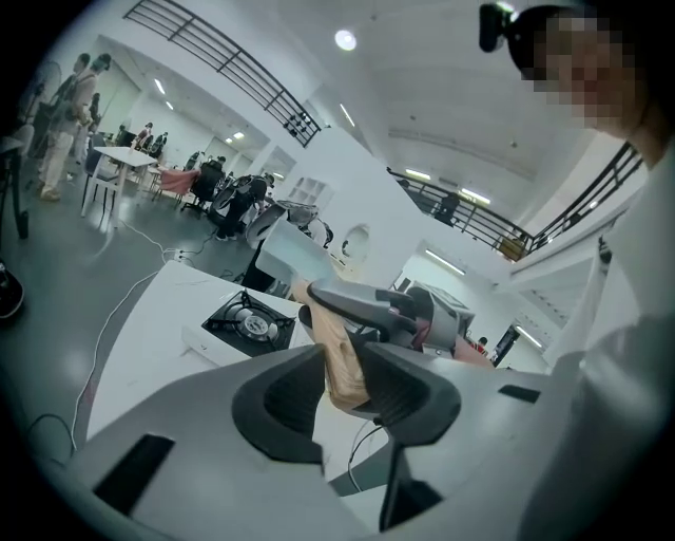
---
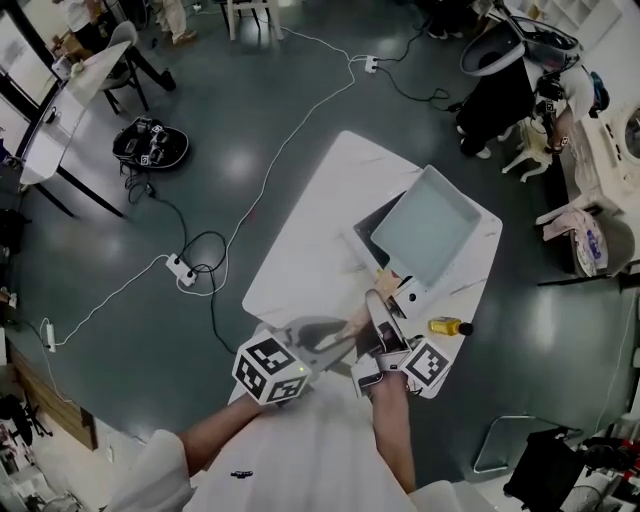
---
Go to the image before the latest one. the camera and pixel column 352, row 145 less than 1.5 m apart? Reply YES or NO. NO
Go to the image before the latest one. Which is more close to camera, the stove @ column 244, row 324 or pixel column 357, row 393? pixel column 357, row 393
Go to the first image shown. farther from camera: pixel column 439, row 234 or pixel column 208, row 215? pixel column 439, row 234
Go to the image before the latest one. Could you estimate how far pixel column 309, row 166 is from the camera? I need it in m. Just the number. 3.23
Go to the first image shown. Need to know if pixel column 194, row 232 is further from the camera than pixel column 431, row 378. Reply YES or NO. YES
